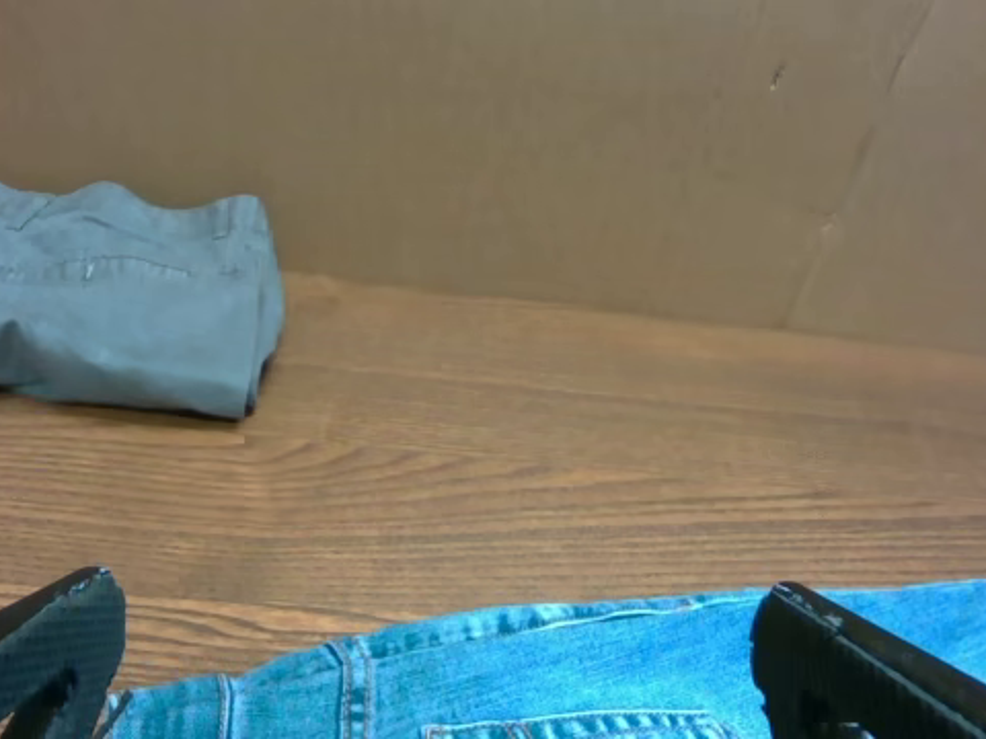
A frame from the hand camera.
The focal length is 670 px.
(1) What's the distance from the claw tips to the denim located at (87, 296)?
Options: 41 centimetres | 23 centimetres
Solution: 41 centimetres
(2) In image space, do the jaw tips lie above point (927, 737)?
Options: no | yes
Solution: yes
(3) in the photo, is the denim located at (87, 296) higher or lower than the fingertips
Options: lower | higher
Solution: higher
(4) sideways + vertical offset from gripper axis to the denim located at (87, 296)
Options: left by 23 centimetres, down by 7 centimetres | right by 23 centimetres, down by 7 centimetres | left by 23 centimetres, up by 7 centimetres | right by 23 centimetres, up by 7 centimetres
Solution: left by 23 centimetres, down by 7 centimetres
